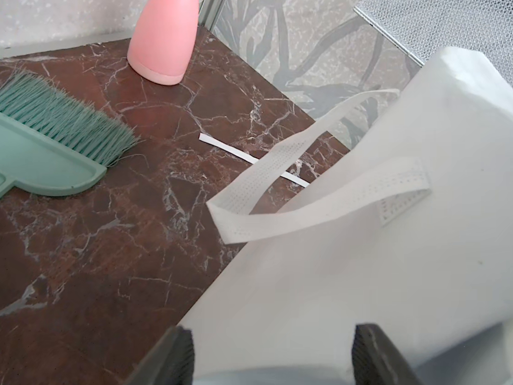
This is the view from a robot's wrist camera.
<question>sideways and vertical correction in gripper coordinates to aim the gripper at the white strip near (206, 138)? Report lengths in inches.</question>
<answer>Left by 3.7 in, then down by 3.0 in</answer>
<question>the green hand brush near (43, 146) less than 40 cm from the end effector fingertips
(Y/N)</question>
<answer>Y</answer>
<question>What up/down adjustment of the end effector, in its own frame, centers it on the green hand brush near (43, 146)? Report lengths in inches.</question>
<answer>Down by 1.0 in</answer>
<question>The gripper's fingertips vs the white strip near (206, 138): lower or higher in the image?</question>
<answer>Lower</answer>
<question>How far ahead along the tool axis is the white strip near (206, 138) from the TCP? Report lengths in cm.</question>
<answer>34.5 cm</answer>
